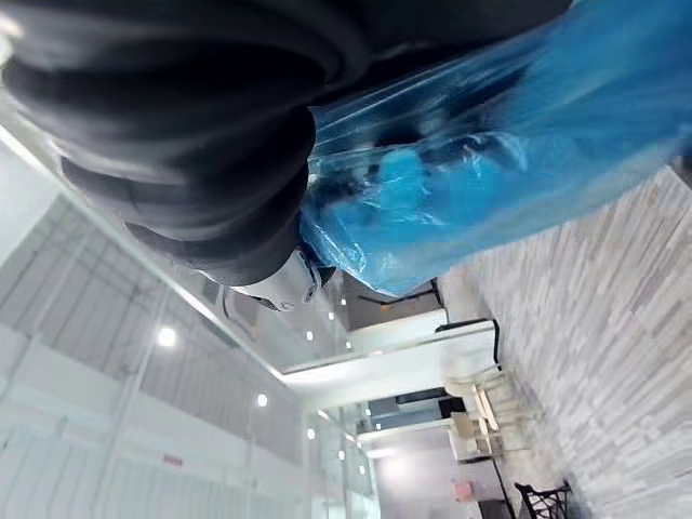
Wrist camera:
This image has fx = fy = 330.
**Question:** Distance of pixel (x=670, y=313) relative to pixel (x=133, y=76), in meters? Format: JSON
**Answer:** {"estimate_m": 1.55}

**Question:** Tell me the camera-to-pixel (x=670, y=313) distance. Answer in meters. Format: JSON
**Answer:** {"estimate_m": 1.08}

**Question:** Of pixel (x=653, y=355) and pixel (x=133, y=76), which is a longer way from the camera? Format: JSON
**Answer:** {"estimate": "pixel (x=653, y=355)"}

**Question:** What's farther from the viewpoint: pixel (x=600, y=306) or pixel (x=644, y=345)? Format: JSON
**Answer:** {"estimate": "pixel (x=600, y=306)"}

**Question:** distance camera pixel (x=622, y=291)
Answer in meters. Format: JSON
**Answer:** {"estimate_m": 1.28}

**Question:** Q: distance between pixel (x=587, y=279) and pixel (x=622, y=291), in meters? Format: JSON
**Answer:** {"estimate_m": 0.21}

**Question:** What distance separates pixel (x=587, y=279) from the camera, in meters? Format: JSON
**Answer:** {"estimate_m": 1.49}

